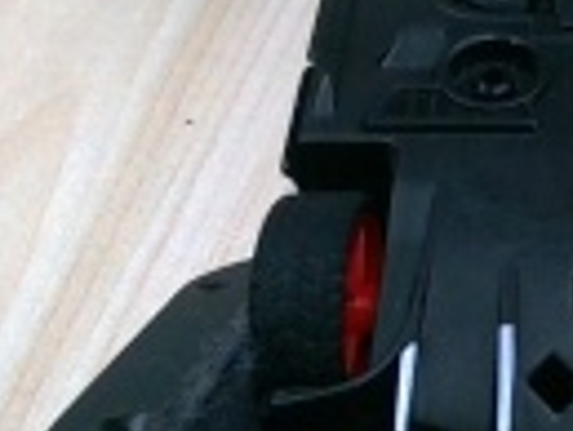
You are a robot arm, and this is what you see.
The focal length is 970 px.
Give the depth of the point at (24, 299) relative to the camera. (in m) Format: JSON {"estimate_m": 0.147}
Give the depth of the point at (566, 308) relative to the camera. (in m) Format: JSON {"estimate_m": 0.069}
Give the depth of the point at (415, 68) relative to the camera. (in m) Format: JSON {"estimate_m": 0.087}
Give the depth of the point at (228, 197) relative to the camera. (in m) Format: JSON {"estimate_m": 0.146}
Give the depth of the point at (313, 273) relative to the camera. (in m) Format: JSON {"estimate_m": 0.077}
